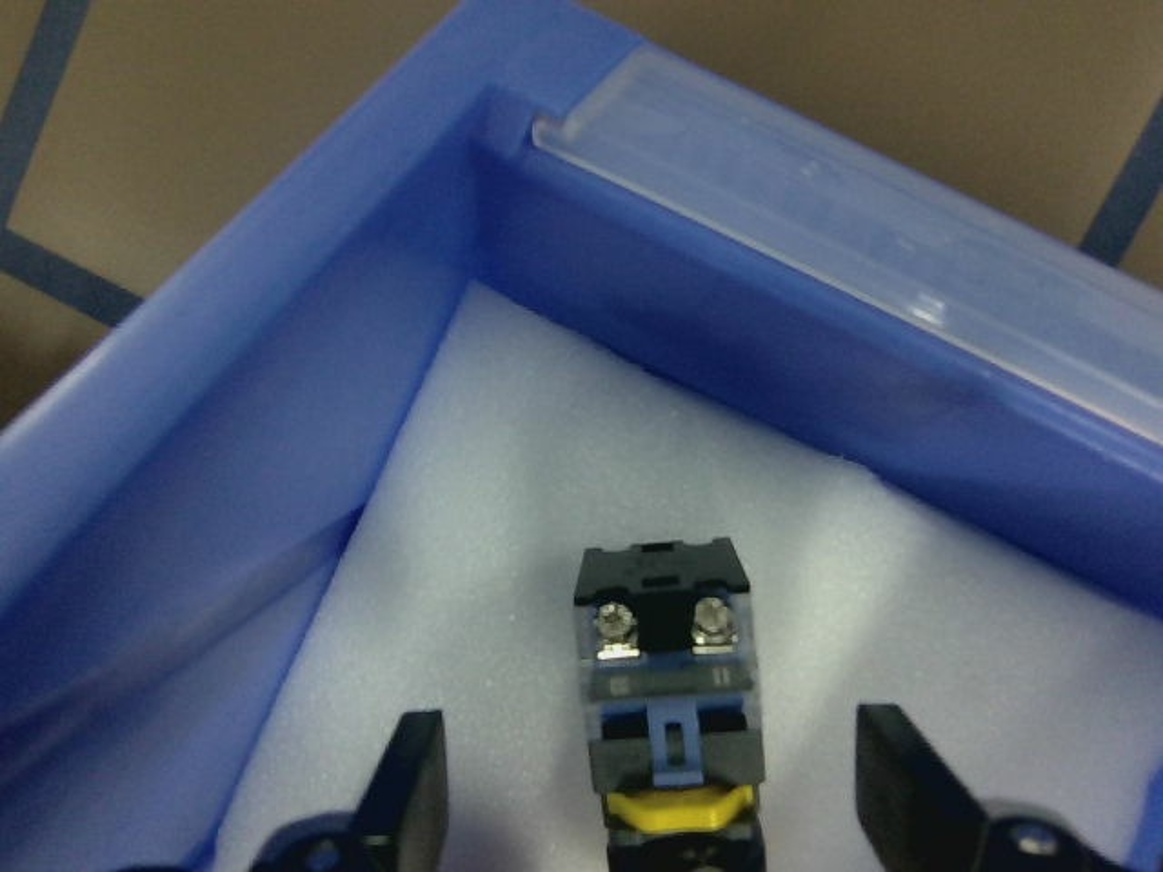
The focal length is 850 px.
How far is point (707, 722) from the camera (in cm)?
13.9
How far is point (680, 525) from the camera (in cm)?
17.2
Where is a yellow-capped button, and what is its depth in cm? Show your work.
Location: (696, 809)
Edges: (612, 813), (751, 807)
Apparent size = √((751 - 612)² + (813 - 807)²) = 139 px
Real size ≈ 2.3 cm
Distance from the camera = focal length × real size / apparent size = 850 × 2.3 / 139 = 14.1 cm
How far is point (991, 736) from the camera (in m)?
0.174
